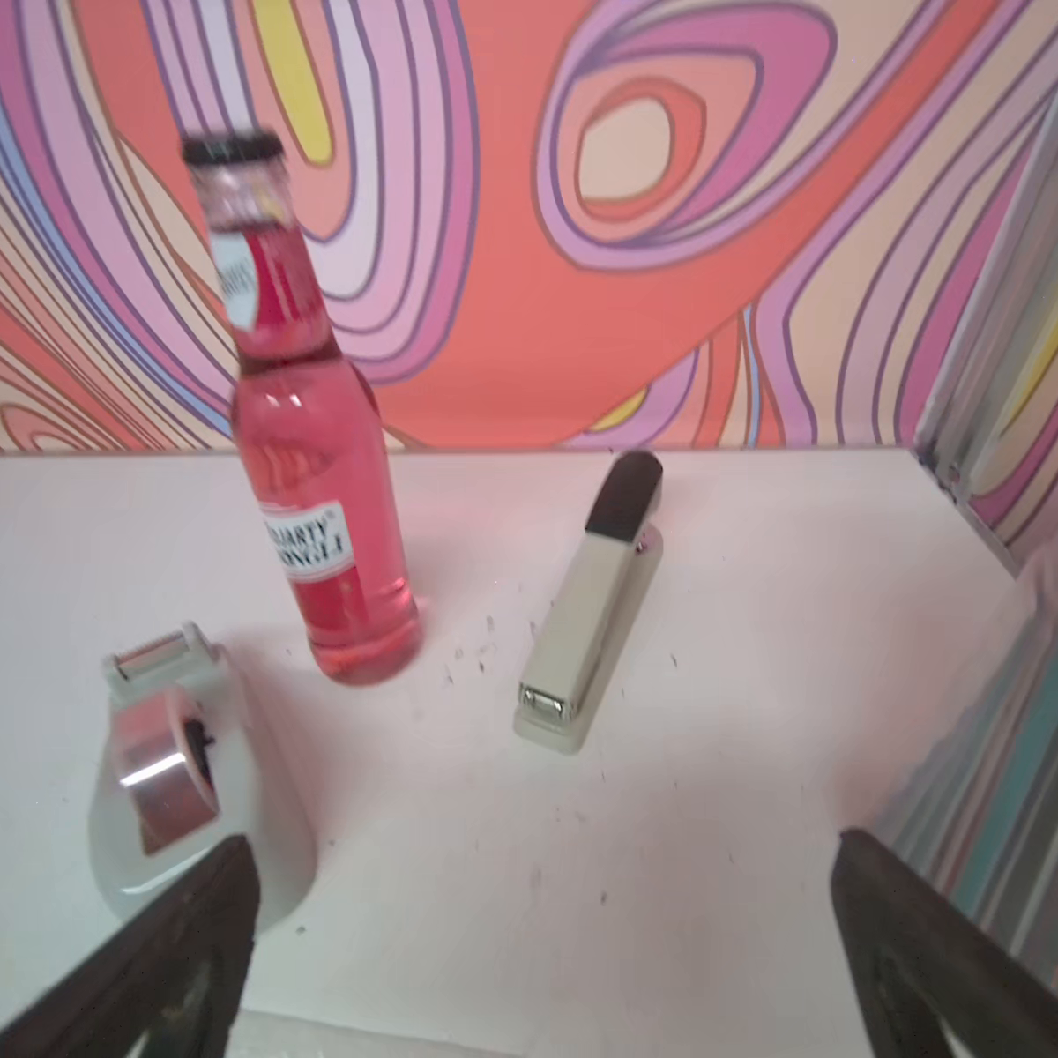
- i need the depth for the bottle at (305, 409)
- The depth is 212 mm.
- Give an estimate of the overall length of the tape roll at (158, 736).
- around 48 mm
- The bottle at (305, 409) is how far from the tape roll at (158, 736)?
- It's about 115 mm.
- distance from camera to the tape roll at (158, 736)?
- It's roughly 199 mm from the lens.
